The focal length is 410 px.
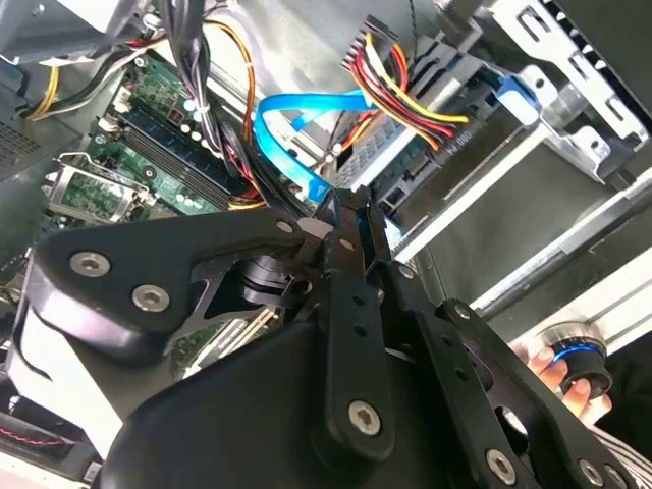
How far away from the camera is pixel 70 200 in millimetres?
337

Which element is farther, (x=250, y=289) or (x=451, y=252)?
(x=451, y=252)

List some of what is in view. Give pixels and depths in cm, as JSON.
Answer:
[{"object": "black plug", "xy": [450, 132], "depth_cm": 16.1}]

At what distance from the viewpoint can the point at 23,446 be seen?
0.273 m

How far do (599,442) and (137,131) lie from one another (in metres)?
0.302

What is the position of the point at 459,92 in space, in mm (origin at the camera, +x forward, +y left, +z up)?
(168, -57, 63)

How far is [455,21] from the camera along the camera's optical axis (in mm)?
132

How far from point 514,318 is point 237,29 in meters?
0.259

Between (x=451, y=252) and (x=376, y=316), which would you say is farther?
(x=451, y=252)

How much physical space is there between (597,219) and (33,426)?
1.183ft

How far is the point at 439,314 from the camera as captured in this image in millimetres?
116

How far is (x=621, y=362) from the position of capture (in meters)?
0.692

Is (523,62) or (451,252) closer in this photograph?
(523,62)

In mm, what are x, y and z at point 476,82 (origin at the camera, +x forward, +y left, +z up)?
(166, -63, 66)

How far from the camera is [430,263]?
28.9 centimetres

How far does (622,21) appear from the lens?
12.6 cm

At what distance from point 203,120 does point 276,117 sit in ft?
0.156

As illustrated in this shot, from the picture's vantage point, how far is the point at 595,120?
6.14 inches
